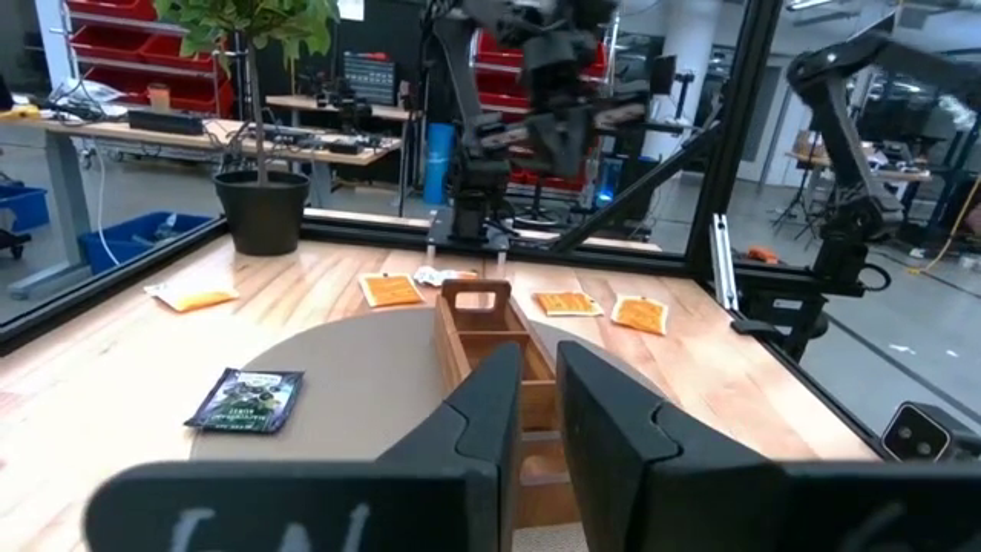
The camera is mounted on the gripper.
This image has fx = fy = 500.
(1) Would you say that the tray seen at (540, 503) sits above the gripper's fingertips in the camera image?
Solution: No.
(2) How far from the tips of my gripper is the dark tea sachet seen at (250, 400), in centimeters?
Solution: Straight-line range from the fingertips to the dark tea sachet seen at (250, 400): 33.2 cm.
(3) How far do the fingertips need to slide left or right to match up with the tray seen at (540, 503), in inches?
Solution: Taken left-right from the claw, the tray seen at (540, 503) is located 0.7 in right.
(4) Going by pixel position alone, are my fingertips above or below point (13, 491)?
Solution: In the picture, the fingertips are above point (13, 491).
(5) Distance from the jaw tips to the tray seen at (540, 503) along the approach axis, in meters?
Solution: Ignoring sideways offset, the tray seen at (540, 503) is ahead of the fingertips along the gripper's axis by 0.138 m.
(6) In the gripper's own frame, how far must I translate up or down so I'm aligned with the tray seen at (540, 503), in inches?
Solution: The up/down offset of the tray seen at (540, 503) from the tool axis, in the tool frame, is 6.8 in down.
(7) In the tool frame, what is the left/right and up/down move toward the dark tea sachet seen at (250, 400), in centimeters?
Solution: The sideways and vertical offset from the gripper's axis to the dark tea sachet seen at (250, 400) is 19.4 cm left and 15.6 cm down.
